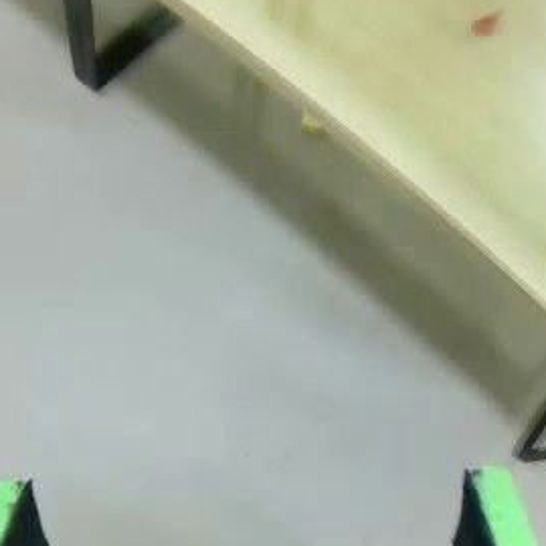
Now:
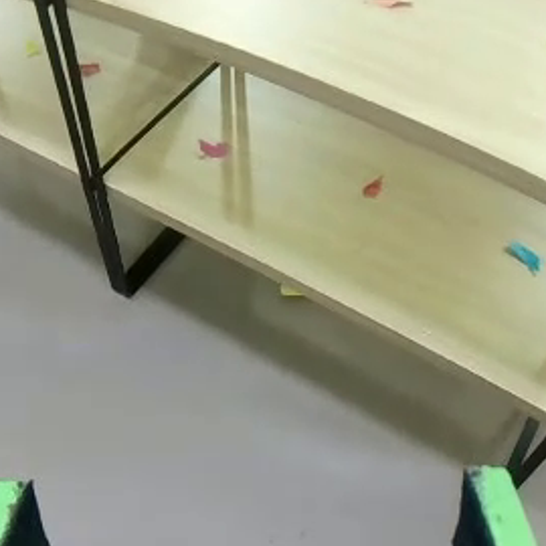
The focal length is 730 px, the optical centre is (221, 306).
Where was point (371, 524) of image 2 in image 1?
[370, 460]
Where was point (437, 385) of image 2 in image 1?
[481, 287]
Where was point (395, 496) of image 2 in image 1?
[406, 427]
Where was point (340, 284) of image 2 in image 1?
[425, 160]
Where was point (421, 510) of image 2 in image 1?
[434, 451]
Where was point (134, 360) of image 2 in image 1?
[90, 182]
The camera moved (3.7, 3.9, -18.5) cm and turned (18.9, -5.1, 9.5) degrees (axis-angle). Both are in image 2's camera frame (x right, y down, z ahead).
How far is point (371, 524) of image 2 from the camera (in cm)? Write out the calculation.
Match in image 1: (370, 460)
Lens distortion: too large to triangulate
Depth: about 57.3 cm
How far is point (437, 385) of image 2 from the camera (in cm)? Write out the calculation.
Match in image 1: (481, 287)
Lens distortion: too large to triangulate
Depth: about 64.0 cm
